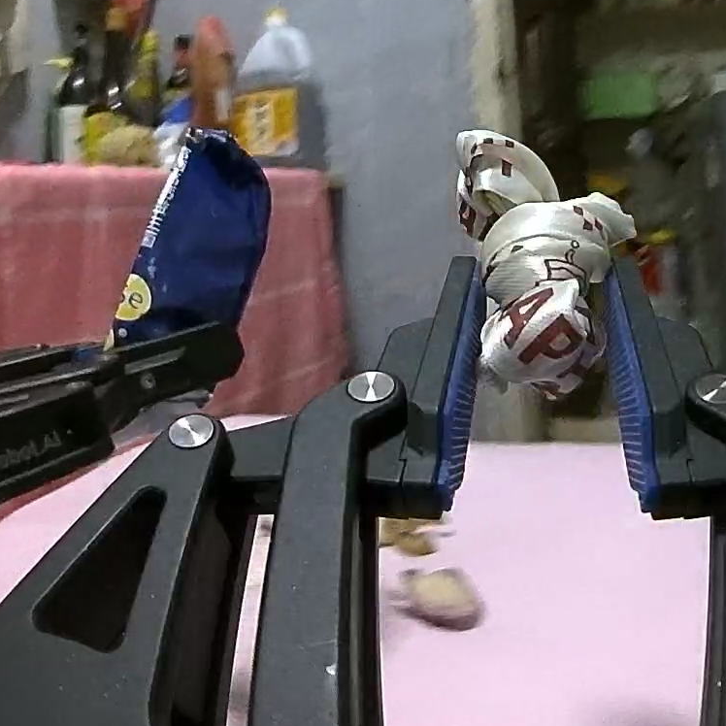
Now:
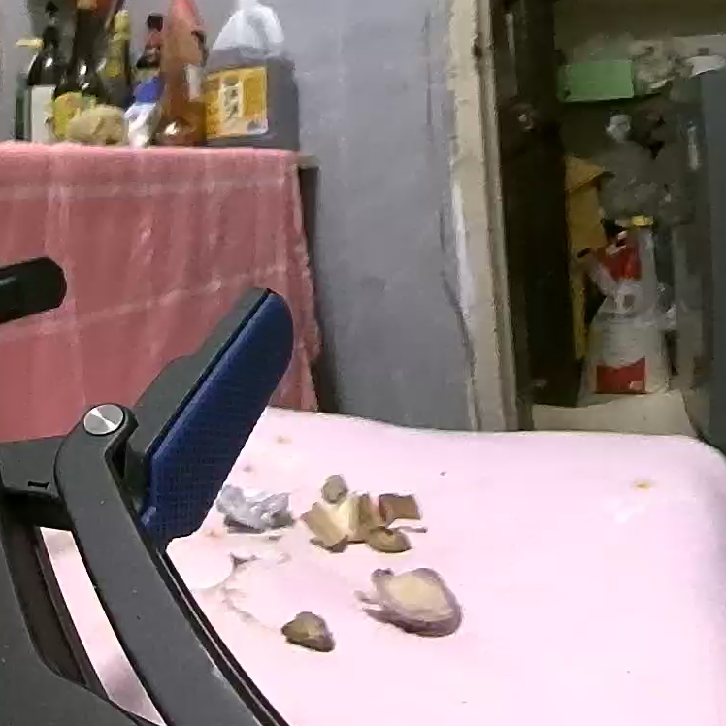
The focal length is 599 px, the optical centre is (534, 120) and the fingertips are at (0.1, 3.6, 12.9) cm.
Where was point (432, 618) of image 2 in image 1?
[458, 613]
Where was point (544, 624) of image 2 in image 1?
[560, 619]
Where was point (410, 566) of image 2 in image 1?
[436, 566]
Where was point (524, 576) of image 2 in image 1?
[543, 575]
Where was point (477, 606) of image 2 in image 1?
[500, 602]
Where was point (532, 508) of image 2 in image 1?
[550, 513]
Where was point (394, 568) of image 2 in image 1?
[421, 568]
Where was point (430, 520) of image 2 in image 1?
[456, 524]
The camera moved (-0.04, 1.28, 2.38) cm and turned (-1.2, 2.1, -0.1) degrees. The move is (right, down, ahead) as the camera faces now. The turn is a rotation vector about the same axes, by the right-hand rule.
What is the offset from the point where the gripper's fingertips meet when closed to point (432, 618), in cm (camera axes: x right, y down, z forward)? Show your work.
Same point in image 1: (458, 613)
Lens distortion: too large to triangulate
Estimated depth ≈ 19.3 cm
Right of the camera ≈ -4.5 cm
Down from the camera ≈ 22.0 cm
From the fingertips = (right, down, depth) − fingertips = (-4.5, 22.0, 19.3) − (0.1, 3.6, 12.9) = (-4.6, 18.4, 6.4) cm
Is that point where the fingertips would close? no
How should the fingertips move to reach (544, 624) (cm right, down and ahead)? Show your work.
Same point in image 1: (560, 619)
Lens distortion: too large to triangulate
Estimated depth ≈ 19.4 cm
Right of the camera ≈ 0.4 cm
Down from the camera ≈ 22.2 cm
From the fingertips = (right, down, depth) − fingertips = (0.4, 22.2, 19.4) − (0.1, 3.6, 12.9) = (0.3, 18.6, 6.5) cm
Is that point where the fingertips would close? no
